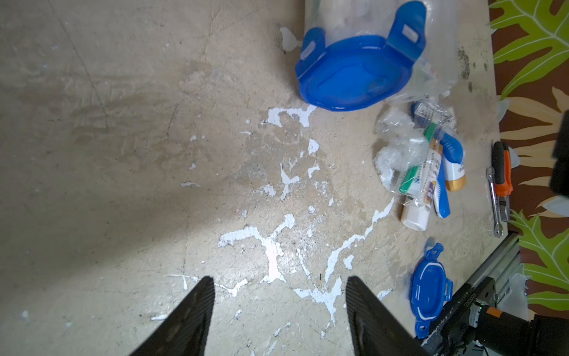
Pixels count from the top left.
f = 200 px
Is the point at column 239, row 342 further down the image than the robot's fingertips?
yes
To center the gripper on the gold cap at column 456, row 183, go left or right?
right
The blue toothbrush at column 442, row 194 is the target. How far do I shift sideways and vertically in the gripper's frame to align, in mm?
right: 251 mm and down: 78 mm
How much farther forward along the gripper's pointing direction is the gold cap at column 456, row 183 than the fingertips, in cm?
20.7 cm
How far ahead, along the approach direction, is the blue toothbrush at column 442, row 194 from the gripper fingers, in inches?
8.1 in
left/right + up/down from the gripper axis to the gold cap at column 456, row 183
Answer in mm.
right: 267 mm and down: 61 mm
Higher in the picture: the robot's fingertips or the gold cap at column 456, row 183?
the gold cap at column 456, row 183
